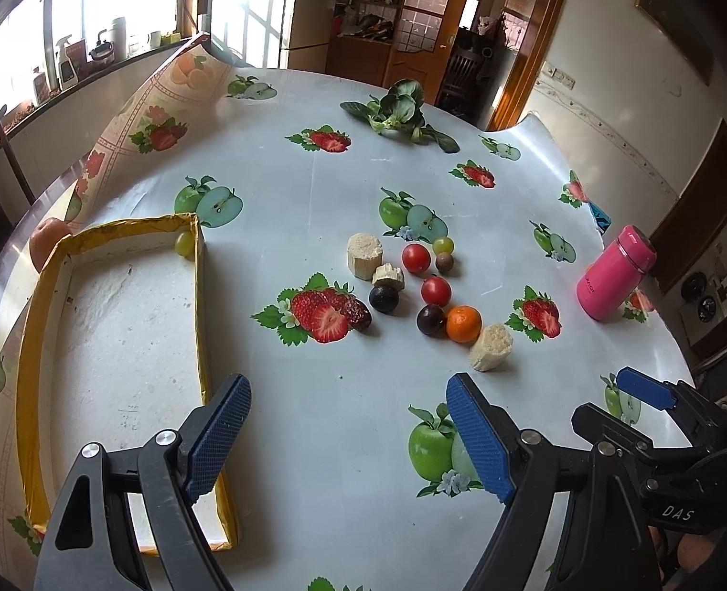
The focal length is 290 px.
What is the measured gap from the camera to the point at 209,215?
0.297m

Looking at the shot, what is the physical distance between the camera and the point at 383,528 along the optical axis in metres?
0.160

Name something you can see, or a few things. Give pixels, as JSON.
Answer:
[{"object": "tray", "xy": [195, 288]}]

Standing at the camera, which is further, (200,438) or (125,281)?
(125,281)

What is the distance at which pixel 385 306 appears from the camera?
0.267 metres

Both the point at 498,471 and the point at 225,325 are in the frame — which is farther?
the point at 225,325

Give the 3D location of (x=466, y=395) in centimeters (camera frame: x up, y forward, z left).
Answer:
(-3.6, 9.9, -3.8)

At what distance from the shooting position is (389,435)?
206 mm

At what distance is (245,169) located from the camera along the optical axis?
1.080 ft

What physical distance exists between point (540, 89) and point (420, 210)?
2.051 m

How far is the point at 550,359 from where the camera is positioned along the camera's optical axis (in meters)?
0.270

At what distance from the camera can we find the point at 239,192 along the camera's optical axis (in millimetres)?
315

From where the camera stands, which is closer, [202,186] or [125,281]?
[125,281]

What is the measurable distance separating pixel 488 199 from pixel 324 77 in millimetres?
370

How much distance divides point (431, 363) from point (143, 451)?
23.0 centimetres

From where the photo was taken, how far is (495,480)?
6.7 cm

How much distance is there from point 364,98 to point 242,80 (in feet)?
0.751

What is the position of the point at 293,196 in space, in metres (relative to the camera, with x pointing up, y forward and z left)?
(0.118, 0.328, 0.082)
